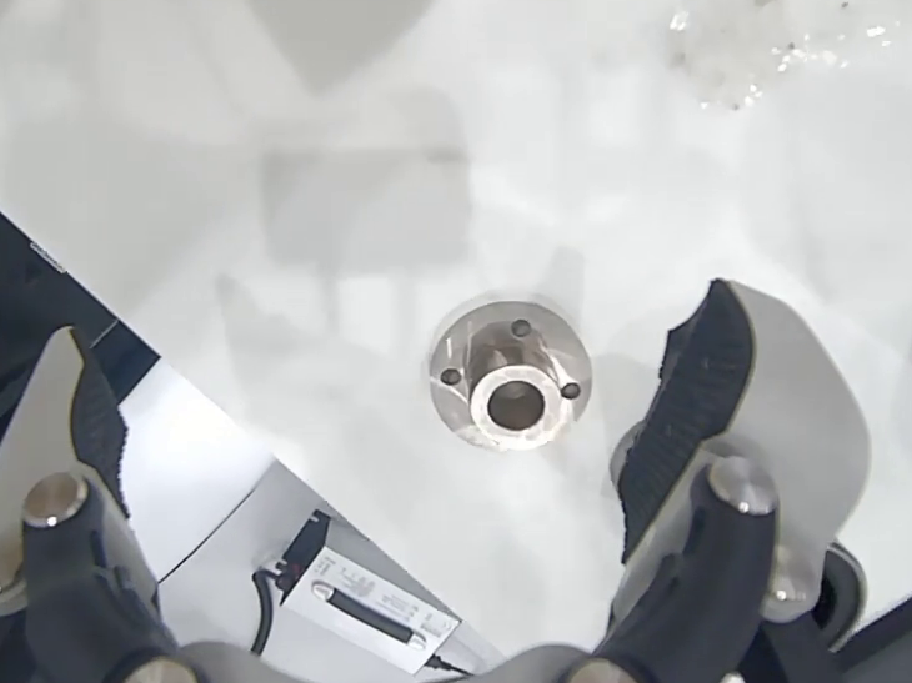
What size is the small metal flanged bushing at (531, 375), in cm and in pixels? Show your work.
Actual size ≈ 5.9 cm
Endpoints: (427, 375), (591, 375)
Size in pixels = 591 - 427 = 164 px
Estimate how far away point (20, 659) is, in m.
0.077
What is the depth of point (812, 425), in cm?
8.2
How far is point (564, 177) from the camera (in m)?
0.195
